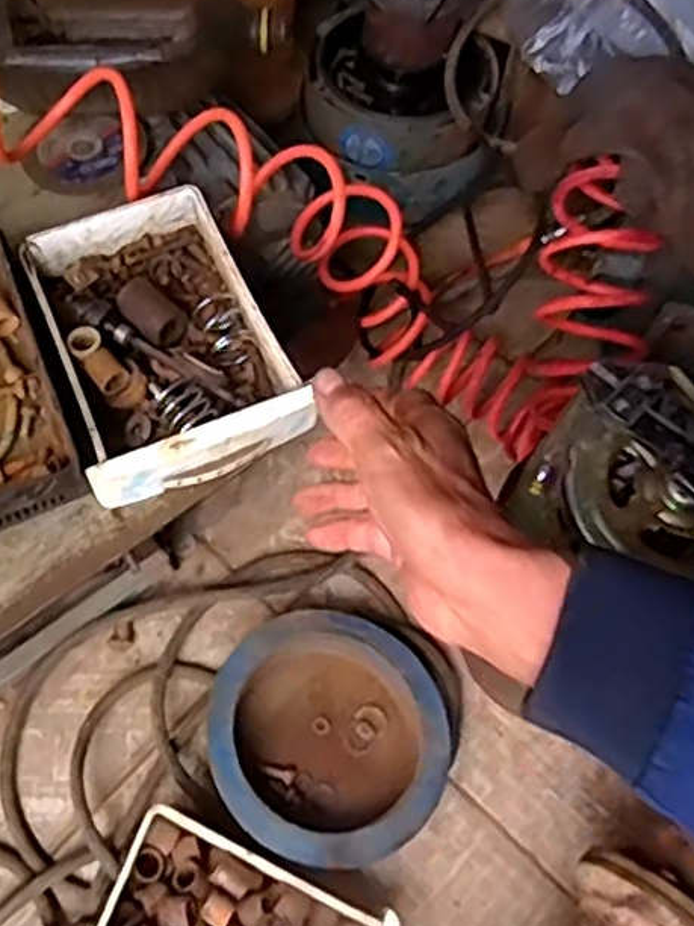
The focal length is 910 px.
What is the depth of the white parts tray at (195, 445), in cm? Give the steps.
Endpoints: (120, 205), (210, 481)
Real size ≈ 16.8 cm
Size in the image = √((210 - 120)² + (481 - 205)²) = 290 px
Depth = focal length × real size / size in the image = 910 × 16.8 / 290 = 52.7 cm
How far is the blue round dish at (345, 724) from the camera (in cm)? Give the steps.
Endpoints: (330, 609), (330, 871)
Real size ≈ 17.6 cm
Size in the image = 871 - 609 = 262 px
Depth = focal length × real size / size in the image = 910 × 17.6 / 262 = 61.1 cm
